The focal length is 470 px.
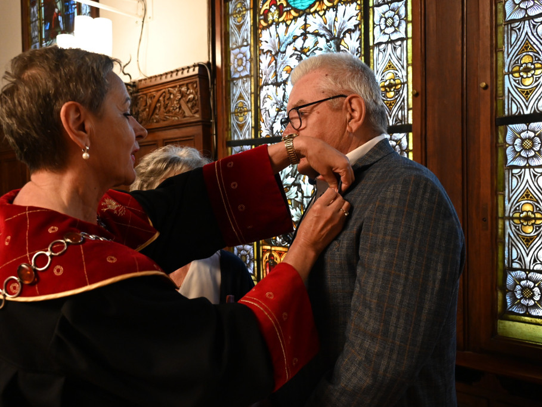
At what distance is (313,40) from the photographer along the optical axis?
10.4 feet

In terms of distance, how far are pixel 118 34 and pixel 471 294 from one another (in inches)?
158

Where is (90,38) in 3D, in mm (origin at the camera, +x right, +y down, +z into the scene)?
(-1607, -1467, 4179)

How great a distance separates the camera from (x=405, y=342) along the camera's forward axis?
1129mm

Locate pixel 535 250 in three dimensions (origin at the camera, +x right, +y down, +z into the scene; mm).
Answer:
(1258, 225, 2228)

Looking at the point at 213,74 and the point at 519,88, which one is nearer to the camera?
the point at 519,88

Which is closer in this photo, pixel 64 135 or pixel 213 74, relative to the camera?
pixel 64 135

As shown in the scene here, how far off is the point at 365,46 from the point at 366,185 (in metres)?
1.82

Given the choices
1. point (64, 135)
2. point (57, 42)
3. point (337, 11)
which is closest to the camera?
point (64, 135)

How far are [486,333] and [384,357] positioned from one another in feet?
4.99

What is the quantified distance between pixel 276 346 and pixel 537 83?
1.91m

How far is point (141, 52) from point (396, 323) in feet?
12.9

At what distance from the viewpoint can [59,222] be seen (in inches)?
40.6

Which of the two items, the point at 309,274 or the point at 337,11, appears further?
the point at 337,11

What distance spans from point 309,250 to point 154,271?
1.41ft

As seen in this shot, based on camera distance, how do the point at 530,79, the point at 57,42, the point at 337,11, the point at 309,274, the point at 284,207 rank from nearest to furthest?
the point at 309,274
the point at 284,207
the point at 530,79
the point at 337,11
the point at 57,42

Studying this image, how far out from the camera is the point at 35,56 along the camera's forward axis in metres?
1.10

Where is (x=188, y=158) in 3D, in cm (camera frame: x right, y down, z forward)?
(-40, -22, 229)

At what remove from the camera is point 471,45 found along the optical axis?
2361 millimetres

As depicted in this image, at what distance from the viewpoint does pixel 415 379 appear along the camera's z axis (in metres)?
1.19

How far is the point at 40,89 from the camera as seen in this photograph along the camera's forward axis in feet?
3.51

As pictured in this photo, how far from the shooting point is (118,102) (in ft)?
3.89

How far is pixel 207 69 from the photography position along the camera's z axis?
3755 mm
